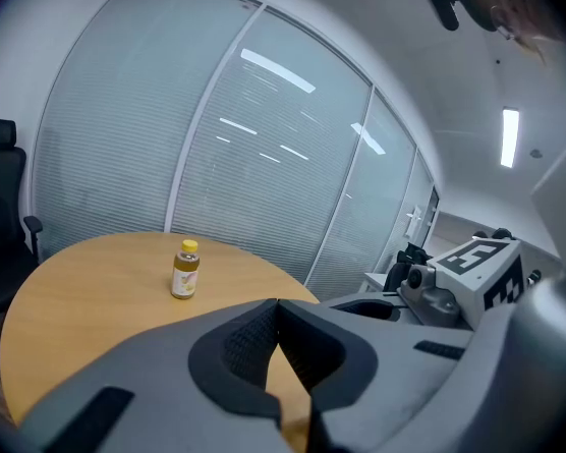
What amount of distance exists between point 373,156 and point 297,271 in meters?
1.23

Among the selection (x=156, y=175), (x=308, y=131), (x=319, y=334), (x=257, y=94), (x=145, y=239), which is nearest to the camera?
(x=319, y=334)

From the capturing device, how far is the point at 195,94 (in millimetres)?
583

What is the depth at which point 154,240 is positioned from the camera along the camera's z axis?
1.883ft

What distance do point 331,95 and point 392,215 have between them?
149.0 centimetres

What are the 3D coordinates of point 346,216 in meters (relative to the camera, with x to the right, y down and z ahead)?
(0.554, -0.088, 1.288)

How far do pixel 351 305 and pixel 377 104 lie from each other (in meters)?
1.75

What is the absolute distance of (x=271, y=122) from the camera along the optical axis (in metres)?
0.80

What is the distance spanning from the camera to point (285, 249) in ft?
3.68

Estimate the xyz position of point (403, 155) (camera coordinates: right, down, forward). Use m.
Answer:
(1.423, -0.834, 1.459)

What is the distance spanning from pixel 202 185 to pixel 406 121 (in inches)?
88.12

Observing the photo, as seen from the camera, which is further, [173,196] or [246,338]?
[173,196]

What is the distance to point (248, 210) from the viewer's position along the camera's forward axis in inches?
35.93

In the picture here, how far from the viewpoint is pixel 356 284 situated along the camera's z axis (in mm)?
1788

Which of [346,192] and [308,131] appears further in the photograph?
[346,192]

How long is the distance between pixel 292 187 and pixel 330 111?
633 millimetres

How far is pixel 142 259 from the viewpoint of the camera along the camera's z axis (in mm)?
432

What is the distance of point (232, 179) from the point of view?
2.681ft

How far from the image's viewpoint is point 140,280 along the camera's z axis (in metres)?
0.35

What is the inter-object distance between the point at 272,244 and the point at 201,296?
2.220 ft

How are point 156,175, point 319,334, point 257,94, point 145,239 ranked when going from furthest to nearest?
point 257,94 > point 156,175 > point 145,239 > point 319,334

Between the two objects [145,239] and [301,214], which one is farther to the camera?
[301,214]

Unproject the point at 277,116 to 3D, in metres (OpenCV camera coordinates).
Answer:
(-0.029, -0.656, 0.801)
